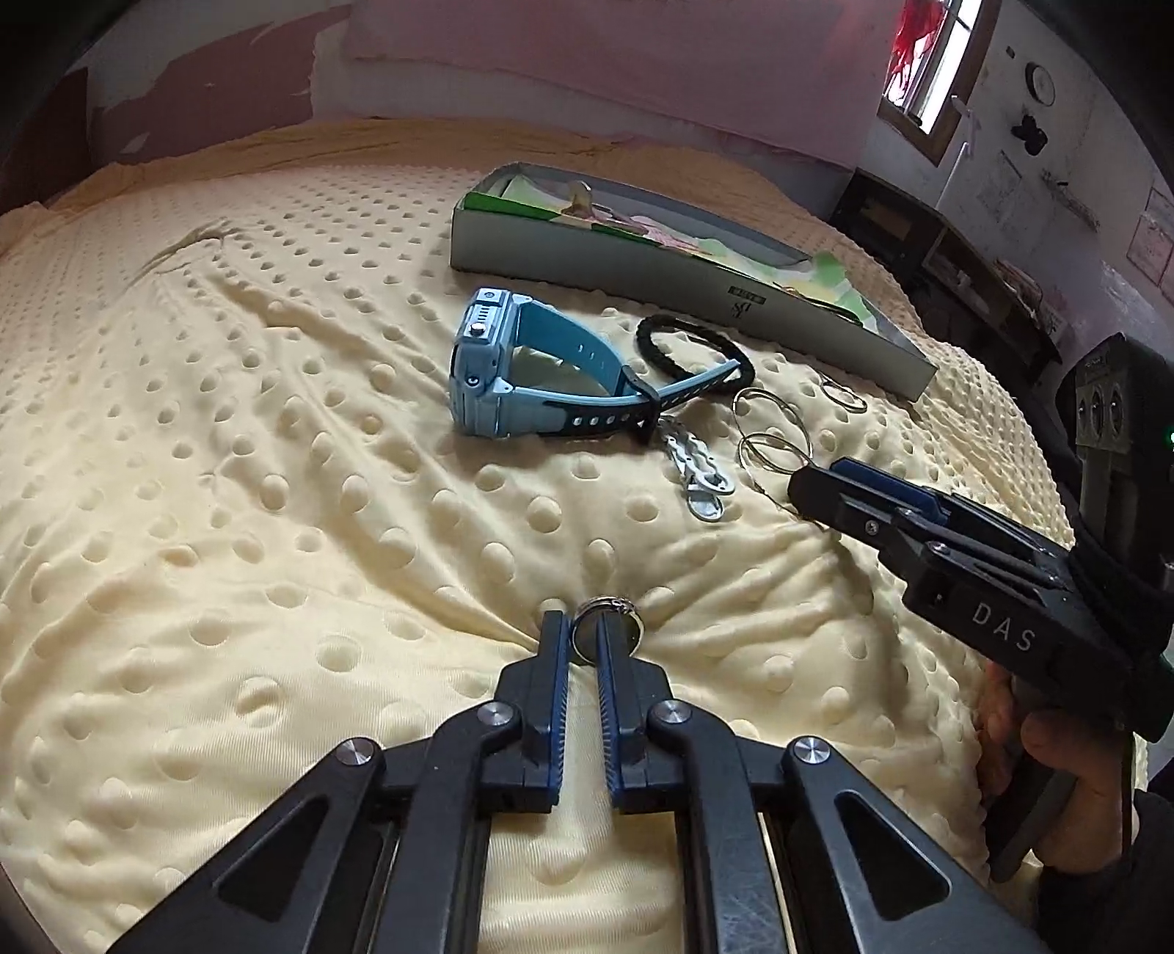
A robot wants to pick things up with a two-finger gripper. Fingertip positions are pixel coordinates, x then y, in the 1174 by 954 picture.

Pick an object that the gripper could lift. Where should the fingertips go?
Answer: [[414, 371], [633, 360]]

